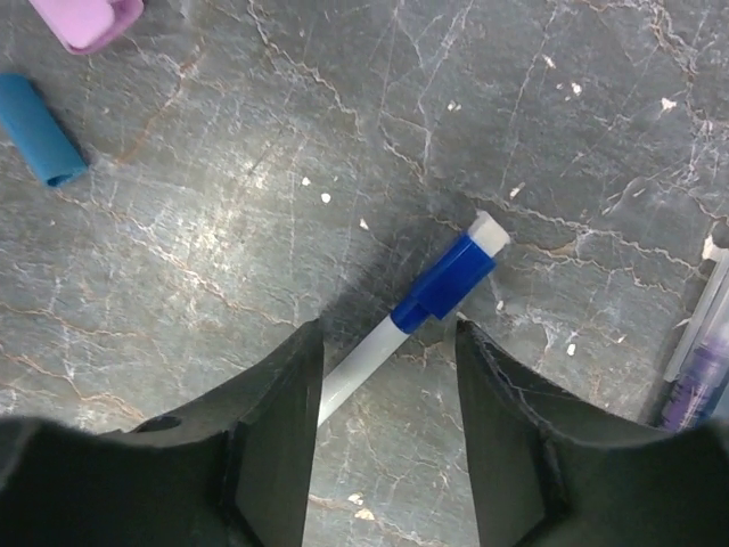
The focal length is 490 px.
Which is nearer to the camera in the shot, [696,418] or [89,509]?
[89,509]

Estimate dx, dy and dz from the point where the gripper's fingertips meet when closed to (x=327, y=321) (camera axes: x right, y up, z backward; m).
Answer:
(-0.019, 0.002, -0.007)

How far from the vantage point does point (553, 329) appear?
0.494 ft

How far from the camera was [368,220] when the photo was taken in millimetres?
147

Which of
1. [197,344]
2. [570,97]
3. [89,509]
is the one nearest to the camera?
[89,509]

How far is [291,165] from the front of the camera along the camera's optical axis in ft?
0.478

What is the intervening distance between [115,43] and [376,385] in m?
0.126

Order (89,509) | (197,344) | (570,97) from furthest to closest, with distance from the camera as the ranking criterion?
(197,344) > (570,97) > (89,509)

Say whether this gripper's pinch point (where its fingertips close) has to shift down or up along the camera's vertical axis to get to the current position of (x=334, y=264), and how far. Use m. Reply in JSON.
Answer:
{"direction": "up", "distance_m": 0.020}

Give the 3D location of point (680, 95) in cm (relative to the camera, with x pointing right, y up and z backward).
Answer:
(8.8, 5.0, -13.1)

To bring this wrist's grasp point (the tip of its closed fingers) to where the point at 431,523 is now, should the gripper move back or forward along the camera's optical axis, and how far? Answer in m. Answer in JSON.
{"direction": "forward", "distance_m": 0.022}

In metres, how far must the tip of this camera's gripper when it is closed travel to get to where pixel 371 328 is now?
0.009

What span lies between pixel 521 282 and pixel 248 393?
0.301 feet

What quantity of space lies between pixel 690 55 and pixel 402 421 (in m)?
0.137

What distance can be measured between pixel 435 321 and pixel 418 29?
85 mm

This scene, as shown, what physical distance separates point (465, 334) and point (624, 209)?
0.062m

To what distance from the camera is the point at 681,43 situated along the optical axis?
0.421 ft

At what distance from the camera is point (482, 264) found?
0.442 feet

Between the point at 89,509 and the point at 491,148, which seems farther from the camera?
the point at 491,148

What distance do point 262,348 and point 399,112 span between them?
0.084 metres

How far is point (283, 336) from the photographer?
0.159 meters

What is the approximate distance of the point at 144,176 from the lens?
0.150 meters

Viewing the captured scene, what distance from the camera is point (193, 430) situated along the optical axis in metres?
0.070

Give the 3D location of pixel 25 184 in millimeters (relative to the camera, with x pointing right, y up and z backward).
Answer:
(-102, 27, -154)

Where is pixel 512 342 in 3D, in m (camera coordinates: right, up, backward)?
(0.047, -0.022, -0.153)

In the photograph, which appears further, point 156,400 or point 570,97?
point 156,400

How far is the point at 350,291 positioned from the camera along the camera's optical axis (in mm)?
153
